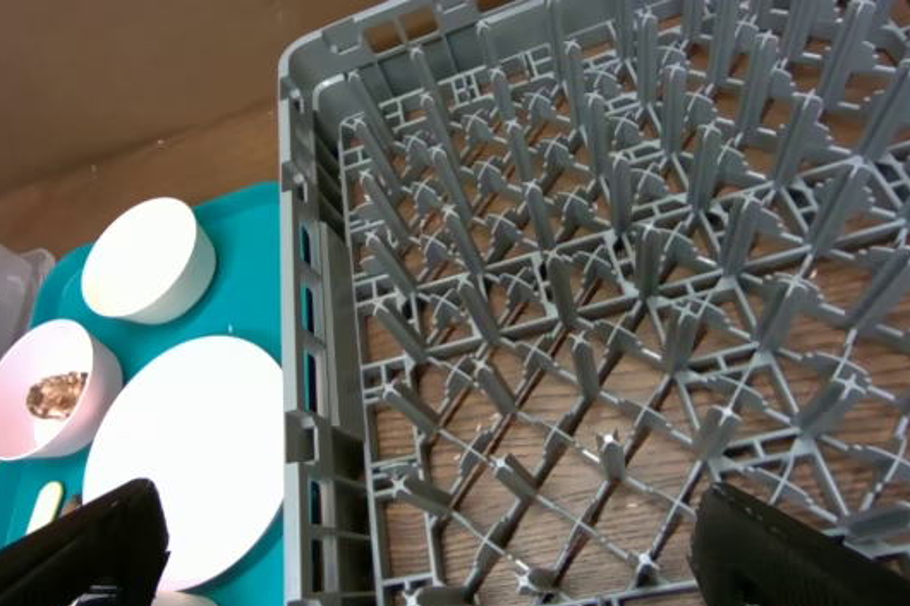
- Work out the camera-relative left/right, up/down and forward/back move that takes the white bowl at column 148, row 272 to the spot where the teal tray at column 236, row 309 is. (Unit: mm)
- right 93mm, down 35mm, back 31mm
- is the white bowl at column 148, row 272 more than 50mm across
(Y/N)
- Y
